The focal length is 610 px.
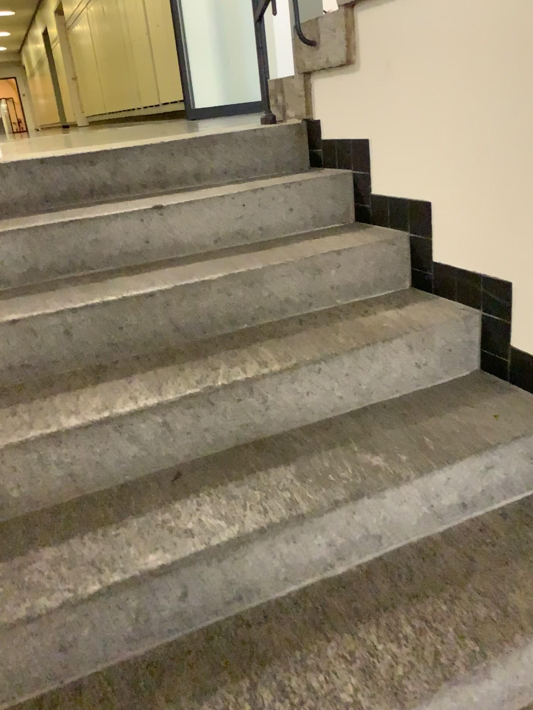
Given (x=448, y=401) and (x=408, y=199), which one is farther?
(x=408, y=199)

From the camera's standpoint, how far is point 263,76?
7.42 feet

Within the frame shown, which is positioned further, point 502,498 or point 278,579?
point 502,498

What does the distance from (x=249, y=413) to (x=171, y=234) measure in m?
0.67

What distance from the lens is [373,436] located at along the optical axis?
4.51 ft

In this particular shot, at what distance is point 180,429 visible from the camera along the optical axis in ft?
4.37

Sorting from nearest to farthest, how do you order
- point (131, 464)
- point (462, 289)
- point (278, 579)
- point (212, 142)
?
point (278, 579) < point (131, 464) < point (462, 289) < point (212, 142)

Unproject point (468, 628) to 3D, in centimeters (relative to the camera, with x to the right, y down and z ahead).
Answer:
(35, 47, 107)

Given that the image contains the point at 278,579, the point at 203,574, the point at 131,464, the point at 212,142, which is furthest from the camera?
the point at 212,142

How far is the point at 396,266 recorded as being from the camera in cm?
177

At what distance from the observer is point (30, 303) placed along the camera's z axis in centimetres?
149

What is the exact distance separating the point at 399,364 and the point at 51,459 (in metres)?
0.83

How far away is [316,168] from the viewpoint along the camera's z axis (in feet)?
6.94

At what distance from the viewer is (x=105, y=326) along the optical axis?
149cm

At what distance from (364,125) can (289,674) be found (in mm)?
1491

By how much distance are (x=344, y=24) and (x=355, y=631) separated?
5.33 feet

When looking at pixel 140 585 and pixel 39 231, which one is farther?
pixel 39 231

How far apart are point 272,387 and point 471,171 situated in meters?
0.71

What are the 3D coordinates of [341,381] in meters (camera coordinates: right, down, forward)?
(0.18, 0.06, 1.45)

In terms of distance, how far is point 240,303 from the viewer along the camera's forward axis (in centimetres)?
162

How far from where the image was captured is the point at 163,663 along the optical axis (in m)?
1.07

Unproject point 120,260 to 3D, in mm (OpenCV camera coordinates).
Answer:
(-418, -271, 1747)

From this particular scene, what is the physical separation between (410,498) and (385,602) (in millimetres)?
212
